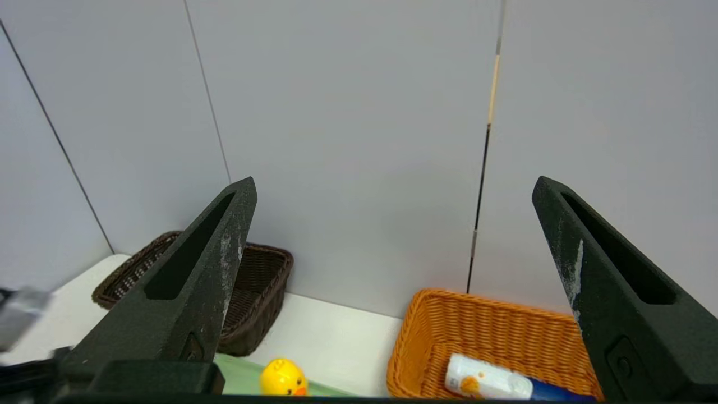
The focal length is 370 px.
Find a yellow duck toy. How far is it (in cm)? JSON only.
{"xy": [282, 379], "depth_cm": 42.2}
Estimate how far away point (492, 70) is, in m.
0.402
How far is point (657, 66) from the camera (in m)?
0.353
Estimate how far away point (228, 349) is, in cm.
55.9
